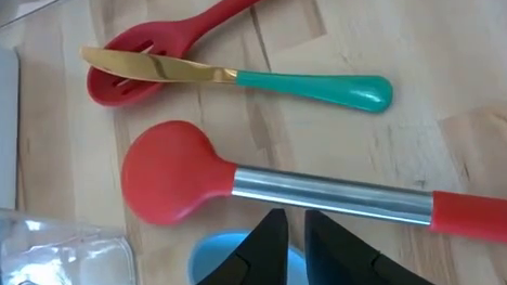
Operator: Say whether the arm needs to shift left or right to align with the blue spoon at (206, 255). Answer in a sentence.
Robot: Compared with the jaws, the blue spoon at (206, 255) is off to the left.
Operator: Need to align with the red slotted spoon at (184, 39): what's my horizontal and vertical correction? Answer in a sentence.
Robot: In the plane at right angles to the fingers, the tool must move to align with the red slotted spoon at (184, 39) by 6.7cm to the left and 5.3cm up.
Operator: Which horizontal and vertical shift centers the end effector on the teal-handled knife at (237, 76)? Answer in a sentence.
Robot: In the plane at right angles to the fingers, the tool must move to align with the teal-handled knife at (237, 76) by 2.7cm to the left and 2.9cm up.
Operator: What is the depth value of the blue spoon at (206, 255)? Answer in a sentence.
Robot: The distance from the camera to the blue spoon at (206, 255) comes out to 21.0cm.
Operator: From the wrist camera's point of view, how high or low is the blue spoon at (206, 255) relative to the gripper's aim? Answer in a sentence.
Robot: Seen from the wrist camera, the blue spoon at (206, 255) sits off the gripper axis vertically, at 6.8cm down.
